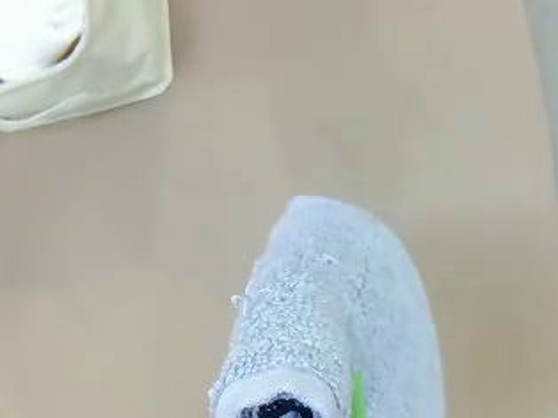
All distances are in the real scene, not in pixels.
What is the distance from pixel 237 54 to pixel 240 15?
0.038 m

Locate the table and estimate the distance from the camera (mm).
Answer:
(302, 31), 557 mm

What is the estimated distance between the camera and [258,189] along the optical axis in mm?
563

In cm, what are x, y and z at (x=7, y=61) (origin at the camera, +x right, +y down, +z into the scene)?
(-21.0, -11.6, 46.4)

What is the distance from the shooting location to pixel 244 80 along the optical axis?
57.1cm

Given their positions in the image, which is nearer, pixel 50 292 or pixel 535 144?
pixel 535 144

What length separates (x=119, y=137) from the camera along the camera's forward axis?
0.604 meters

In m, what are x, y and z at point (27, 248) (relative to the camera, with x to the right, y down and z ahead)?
(-0.260, 0.039, 0.632)

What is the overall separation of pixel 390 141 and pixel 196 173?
17.6cm

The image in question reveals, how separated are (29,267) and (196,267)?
7.51 inches

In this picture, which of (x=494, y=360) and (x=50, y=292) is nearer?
(x=494, y=360)

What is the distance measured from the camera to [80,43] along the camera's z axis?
0.464 m

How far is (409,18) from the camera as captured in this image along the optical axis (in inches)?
20.91

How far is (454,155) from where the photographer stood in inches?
20.32

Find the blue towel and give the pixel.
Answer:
[329, 313]

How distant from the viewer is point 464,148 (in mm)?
514

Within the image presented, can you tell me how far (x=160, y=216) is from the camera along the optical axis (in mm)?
589

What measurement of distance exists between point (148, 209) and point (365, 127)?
213 millimetres
